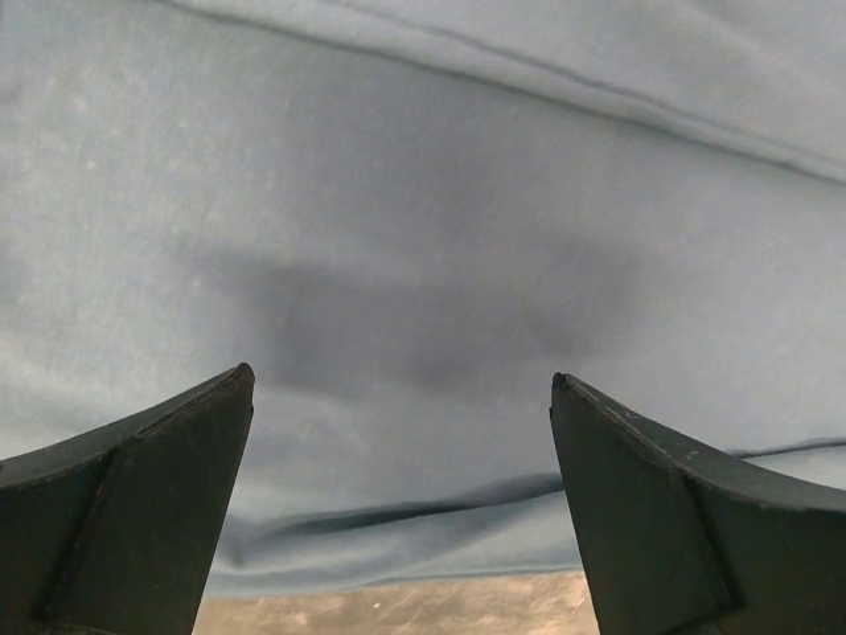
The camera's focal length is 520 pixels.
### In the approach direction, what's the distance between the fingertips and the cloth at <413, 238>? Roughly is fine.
0.05 meters forward.

